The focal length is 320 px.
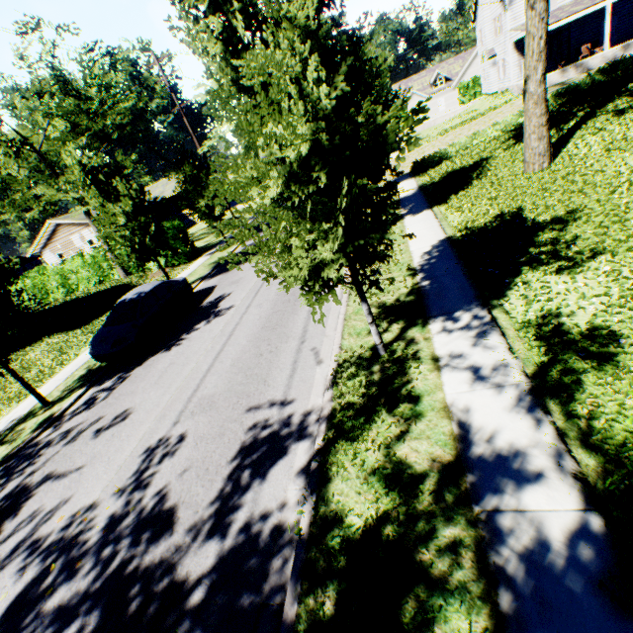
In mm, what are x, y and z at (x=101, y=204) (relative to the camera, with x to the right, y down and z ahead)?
(-9776, -5101, 14383)

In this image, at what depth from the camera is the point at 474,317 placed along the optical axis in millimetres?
6242

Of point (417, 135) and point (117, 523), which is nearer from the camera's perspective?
point (117, 523)

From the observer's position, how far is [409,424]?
469 centimetres

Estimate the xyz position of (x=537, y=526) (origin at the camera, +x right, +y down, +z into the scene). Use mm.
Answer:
(2224, 2114, 3184)

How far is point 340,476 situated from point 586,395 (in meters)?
3.39

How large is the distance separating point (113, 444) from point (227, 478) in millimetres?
3809

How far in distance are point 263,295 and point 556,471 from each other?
997cm

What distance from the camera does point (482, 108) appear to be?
3291 centimetres

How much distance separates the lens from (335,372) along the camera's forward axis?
636 centimetres

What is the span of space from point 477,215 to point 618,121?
6382 mm

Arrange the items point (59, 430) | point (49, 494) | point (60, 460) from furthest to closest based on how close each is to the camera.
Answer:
point (59, 430), point (60, 460), point (49, 494)

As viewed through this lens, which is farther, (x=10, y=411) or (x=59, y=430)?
(x=10, y=411)

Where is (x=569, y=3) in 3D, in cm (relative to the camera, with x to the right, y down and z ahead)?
(2136, -2646, 2675)

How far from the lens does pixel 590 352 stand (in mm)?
4562

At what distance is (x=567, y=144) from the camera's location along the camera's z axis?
1184cm

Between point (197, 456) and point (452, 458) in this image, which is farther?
point (197, 456)

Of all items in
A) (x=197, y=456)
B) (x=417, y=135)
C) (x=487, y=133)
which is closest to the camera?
(x=197, y=456)

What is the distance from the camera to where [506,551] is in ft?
10.2

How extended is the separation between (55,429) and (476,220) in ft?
46.3

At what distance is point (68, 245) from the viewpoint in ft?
117

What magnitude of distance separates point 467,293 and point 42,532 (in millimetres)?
9543

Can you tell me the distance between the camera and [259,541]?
165 inches
